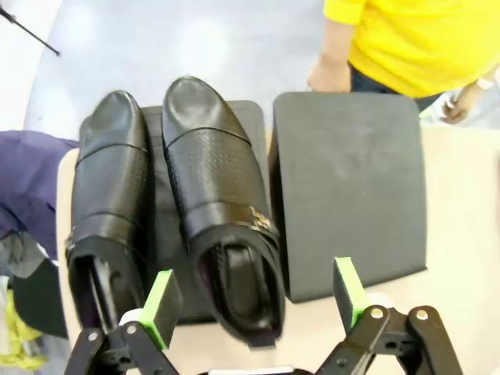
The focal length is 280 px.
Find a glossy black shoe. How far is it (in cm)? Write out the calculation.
Position in the image: (214, 172)
Endpoints: (182, 223), (266, 200)
Size in pixels = sqrt((266 - 182)**2 + (223 - 200)**2) = 87 px
Actual size ~ 7.3 cm
Distance from the camera = focal length * actual size / size in pixels = 280 * 7.3 / 87 = 23.5 cm
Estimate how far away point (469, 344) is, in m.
0.390
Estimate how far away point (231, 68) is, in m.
1.412
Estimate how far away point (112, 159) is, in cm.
24.5
